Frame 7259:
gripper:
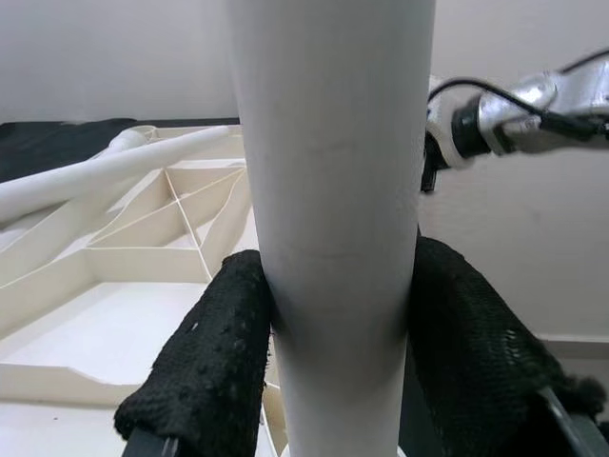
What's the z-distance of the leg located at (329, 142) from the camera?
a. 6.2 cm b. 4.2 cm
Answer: a
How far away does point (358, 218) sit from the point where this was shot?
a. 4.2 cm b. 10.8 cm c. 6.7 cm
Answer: c
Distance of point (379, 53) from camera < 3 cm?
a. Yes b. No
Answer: b
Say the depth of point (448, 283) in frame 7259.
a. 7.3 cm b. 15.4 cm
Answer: a
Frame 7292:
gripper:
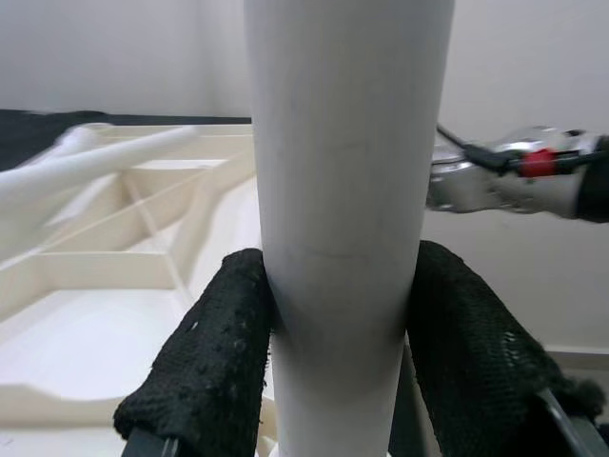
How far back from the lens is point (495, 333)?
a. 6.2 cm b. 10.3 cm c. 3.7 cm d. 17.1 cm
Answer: a
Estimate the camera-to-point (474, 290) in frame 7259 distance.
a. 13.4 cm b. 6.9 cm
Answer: b
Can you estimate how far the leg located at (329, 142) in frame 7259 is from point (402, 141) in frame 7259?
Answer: 1.3 cm
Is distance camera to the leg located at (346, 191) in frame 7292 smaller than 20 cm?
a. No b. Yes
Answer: b
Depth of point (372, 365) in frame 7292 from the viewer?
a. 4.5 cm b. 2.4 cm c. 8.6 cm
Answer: c
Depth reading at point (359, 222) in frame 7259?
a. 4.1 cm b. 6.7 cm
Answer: b
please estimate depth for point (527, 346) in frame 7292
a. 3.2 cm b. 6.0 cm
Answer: b
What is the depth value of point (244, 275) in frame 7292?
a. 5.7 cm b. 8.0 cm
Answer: b
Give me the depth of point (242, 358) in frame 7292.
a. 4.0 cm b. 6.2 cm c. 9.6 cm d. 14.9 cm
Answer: b
